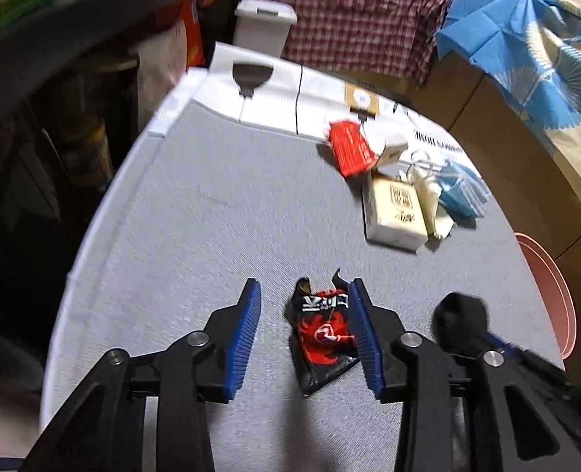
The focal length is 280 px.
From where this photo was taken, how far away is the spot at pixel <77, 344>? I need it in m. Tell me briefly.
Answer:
The estimated depth of the spot at pixel <77, 344> from the camera is 0.123 m.
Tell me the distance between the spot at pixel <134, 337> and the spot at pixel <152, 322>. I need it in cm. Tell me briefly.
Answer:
From the spot at pixel <134, 337> to the spot at pixel <152, 322> it is 1.5 cm.
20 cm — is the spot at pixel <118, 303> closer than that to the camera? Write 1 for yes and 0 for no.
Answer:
1
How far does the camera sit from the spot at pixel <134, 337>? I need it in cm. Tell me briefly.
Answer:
The distance between the lens and the spot at pixel <134, 337> is 14.1 cm.
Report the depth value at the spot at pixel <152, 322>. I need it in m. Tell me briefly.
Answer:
The depth of the spot at pixel <152, 322> is 0.151 m.
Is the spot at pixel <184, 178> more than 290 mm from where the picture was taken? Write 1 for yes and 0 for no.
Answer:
0
